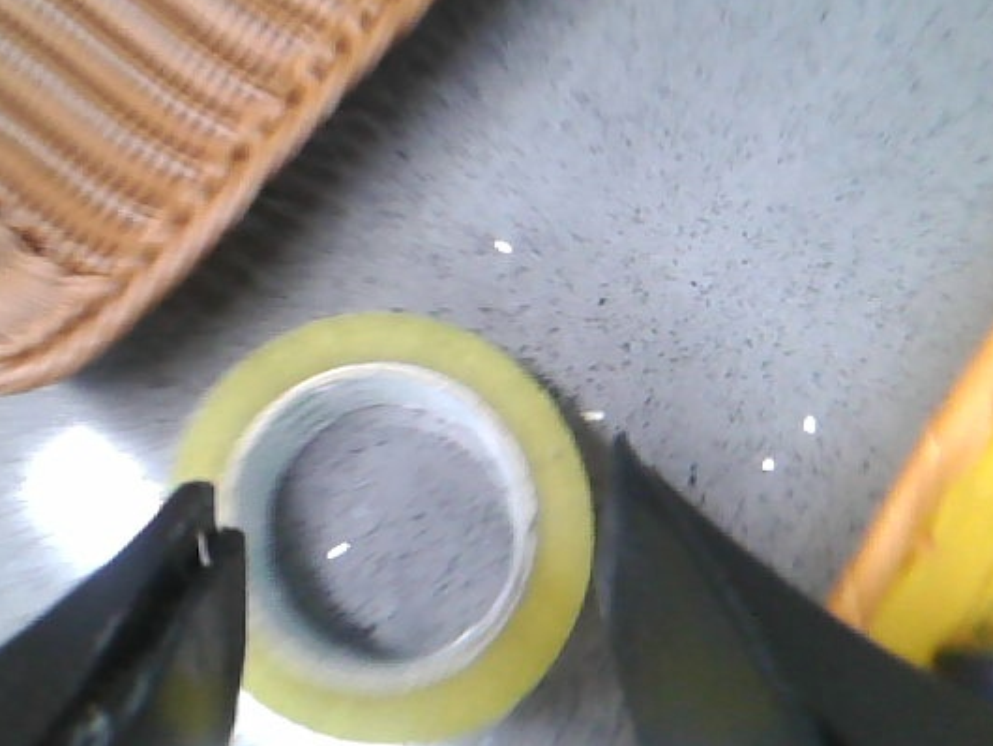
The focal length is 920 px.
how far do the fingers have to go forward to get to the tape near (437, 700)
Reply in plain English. Looks like 0.076 metres.
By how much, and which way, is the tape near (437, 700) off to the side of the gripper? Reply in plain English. Best guess: 0.006 metres right.
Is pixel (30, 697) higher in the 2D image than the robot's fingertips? No.
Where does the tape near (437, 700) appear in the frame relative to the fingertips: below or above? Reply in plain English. The tape near (437, 700) appears below the fingertips in the frame.
